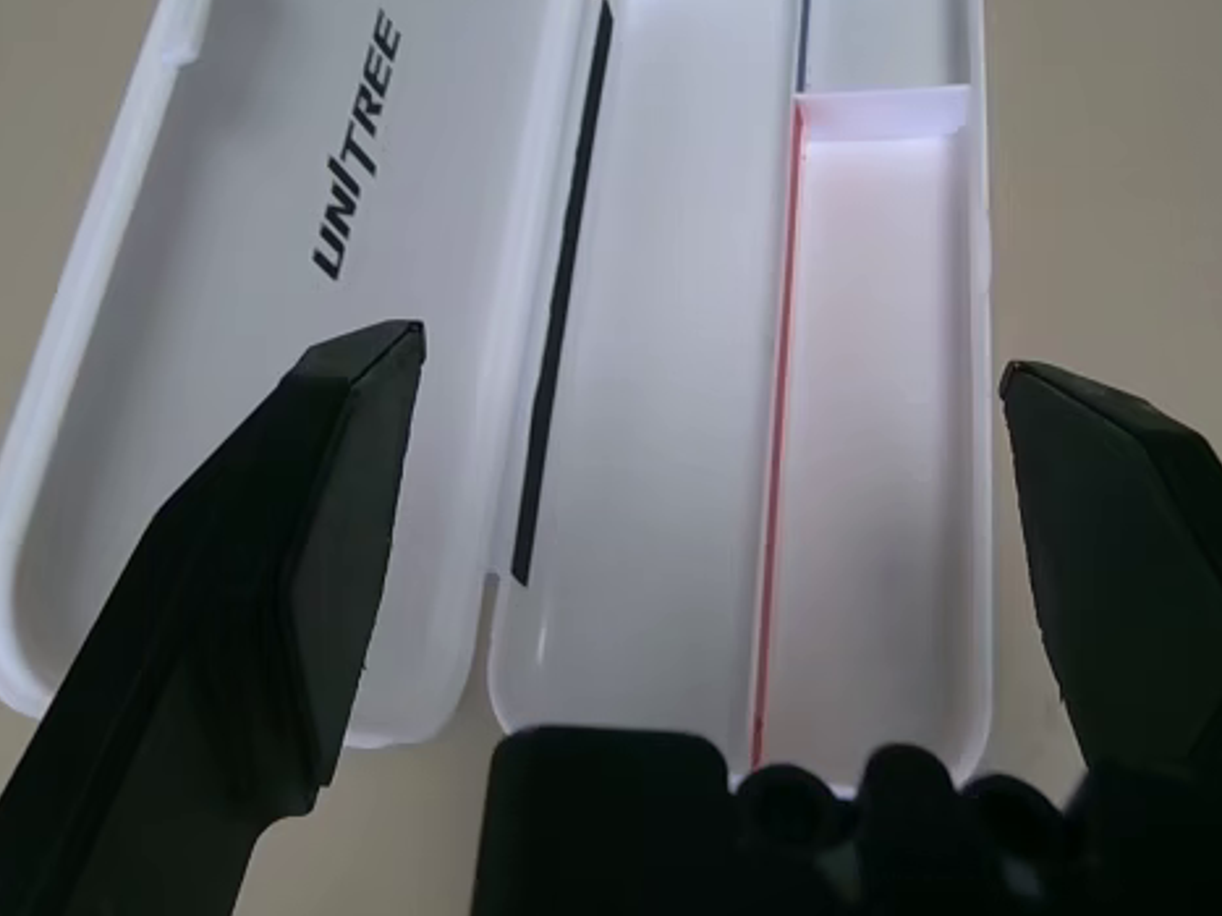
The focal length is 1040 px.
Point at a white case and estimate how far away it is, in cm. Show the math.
Position in the image: (757, 569)
Endpoints: (89, 201), (986, 273)
Size in pixels = √((986 - 89)² + (273 - 201)²) = 900 px
True size ≈ 15.5 cm
Depth = focal length · true size / size in pixels = 1040 · 15.5 / 900 = 17.9 cm
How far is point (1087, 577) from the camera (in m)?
0.10
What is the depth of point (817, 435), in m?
0.20
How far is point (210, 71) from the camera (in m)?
0.16
